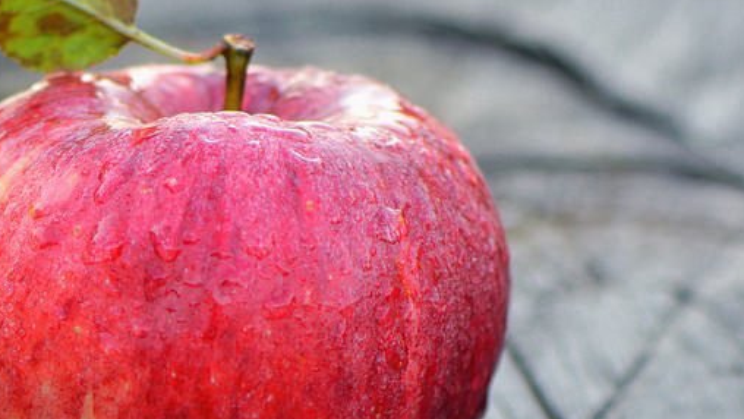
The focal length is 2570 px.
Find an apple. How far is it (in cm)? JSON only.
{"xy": [189, 273], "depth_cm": 31.3}
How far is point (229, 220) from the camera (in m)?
0.314
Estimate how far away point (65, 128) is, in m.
0.328
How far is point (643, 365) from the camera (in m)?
0.404
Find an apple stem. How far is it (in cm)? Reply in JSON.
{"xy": [224, 49], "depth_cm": 33.2}
